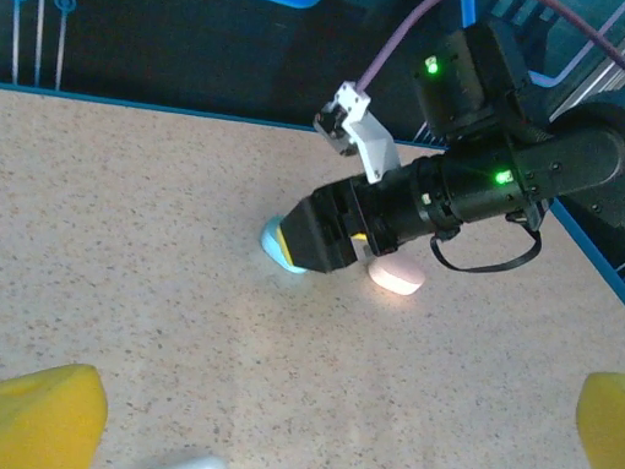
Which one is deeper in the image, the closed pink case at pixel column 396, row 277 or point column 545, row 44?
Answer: point column 545, row 44
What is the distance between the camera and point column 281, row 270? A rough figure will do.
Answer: 0.46 m
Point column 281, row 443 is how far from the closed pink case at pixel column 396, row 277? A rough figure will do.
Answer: 0.20 m
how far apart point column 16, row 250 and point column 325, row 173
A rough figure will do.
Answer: 0.34 m
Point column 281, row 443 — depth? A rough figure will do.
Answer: 0.35 m
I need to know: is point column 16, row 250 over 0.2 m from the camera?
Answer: yes
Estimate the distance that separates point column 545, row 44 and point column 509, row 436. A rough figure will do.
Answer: 0.55 m
